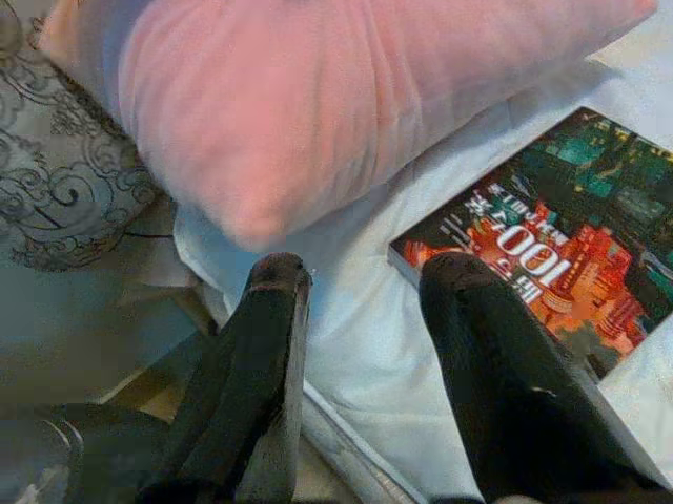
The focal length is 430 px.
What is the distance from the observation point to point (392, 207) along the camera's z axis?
1.055 ft

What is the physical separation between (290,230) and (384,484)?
0.635ft

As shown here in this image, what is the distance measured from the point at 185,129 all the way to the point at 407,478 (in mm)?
247

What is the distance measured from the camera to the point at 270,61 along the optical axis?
8.95 inches

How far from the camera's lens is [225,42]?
8.98 inches

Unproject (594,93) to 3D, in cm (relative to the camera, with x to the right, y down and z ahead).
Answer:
(22.1, -13.2, 36.4)

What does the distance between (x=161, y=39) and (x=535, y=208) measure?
0.254 m

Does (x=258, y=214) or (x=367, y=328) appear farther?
(x=367, y=328)

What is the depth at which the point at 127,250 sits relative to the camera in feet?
1.338

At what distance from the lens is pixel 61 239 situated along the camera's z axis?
364 millimetres

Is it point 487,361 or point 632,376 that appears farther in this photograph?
point 632,376

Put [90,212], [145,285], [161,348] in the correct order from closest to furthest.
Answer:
[90,212] < [145,285] < [161,348]

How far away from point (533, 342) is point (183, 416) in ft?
0.177

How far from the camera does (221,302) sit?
0.413m

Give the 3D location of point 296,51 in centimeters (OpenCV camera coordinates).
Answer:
(-2.1, -10.6, 23.0)

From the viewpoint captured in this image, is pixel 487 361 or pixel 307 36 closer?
pixel 487 361

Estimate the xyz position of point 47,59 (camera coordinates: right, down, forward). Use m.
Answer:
(-0.211, -0.139, 0.314)

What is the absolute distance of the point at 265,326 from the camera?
0.239 feet

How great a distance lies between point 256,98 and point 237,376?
7.41 inches

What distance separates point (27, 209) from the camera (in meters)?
0.337

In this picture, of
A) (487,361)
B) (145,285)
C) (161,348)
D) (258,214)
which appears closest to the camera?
(487,361)

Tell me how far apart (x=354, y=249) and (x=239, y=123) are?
0.131 m

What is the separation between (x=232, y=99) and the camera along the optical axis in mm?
223
